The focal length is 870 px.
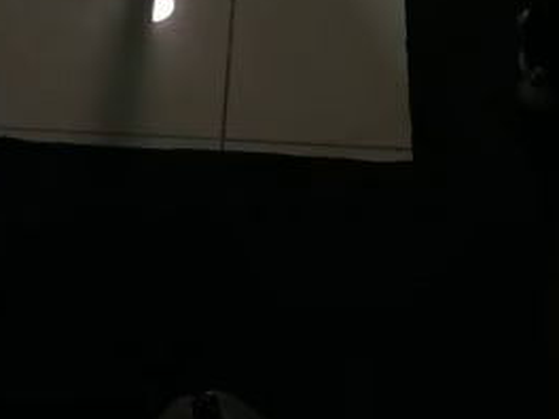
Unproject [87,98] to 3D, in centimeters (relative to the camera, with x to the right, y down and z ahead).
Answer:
(-21.7, -12.5, 97.2)

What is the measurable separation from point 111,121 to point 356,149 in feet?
0.875

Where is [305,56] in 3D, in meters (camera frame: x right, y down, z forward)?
(0.024, -0.171, 1.021)

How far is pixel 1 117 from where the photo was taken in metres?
0.950

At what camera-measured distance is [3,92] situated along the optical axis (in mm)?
969

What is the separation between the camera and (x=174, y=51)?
1016 millimetres

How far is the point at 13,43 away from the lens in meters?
1.009

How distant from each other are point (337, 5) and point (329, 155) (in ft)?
0.698

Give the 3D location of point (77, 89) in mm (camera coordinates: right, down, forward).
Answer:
(-230, -135, 977)

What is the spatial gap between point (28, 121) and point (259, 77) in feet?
0.859

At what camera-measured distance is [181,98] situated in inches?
38.57

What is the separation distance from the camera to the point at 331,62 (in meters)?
1.019

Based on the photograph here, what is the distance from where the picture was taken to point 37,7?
104.2 cm

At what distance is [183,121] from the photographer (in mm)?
962

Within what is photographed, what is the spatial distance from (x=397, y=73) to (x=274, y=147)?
169 millimetres

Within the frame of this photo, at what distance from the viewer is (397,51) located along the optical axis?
103.2 cm

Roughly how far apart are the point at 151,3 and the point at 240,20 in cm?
10.9
